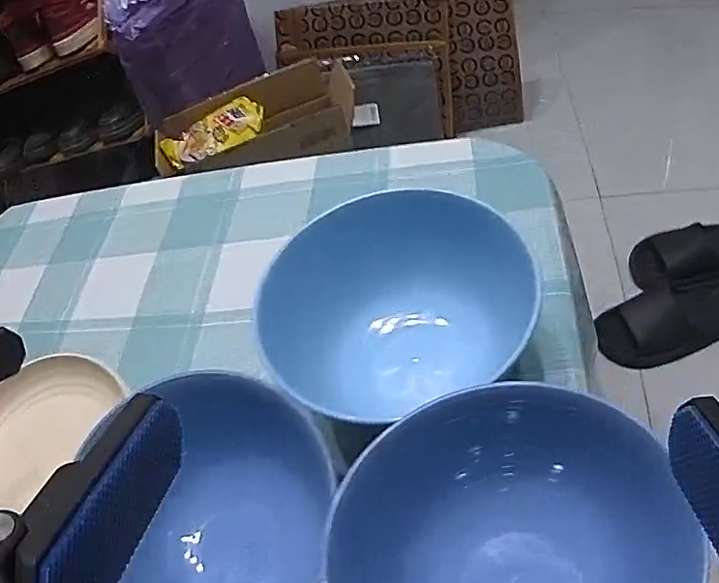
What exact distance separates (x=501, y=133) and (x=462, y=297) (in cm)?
93.4

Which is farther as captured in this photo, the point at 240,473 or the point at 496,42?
the point at 496,42

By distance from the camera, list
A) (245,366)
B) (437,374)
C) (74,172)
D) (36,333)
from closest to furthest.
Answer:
(437,374)
(245,366)
(36,333)
(74,172)

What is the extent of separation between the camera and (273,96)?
102.8cm

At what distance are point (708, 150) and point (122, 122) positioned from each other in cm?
122.6

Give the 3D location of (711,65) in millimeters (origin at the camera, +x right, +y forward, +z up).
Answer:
(890, 1243, 567)

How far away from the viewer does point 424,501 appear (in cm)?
29.7

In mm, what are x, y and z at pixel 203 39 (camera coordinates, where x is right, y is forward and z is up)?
(-291, 982, 447)

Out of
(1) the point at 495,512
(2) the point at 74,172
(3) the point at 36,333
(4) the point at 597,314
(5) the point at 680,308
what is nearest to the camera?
(1) the point at 495,512

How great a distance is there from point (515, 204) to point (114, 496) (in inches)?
17.41

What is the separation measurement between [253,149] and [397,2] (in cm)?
46.0

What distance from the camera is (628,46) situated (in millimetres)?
1361

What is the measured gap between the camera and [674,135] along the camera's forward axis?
1115mm

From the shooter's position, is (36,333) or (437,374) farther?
(36,333)

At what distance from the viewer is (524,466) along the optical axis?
11.89 inches

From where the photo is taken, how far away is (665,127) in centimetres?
114.0

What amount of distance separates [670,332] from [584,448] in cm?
63.8

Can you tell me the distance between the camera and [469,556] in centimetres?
30.0

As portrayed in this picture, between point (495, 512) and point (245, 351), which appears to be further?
point (245, 351)

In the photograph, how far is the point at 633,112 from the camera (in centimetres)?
118.9

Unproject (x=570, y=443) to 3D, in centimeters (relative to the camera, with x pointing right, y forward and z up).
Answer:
(10.5, 28.2, -7.9)

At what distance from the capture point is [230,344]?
1.513 ft

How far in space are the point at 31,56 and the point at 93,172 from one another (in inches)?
15.46
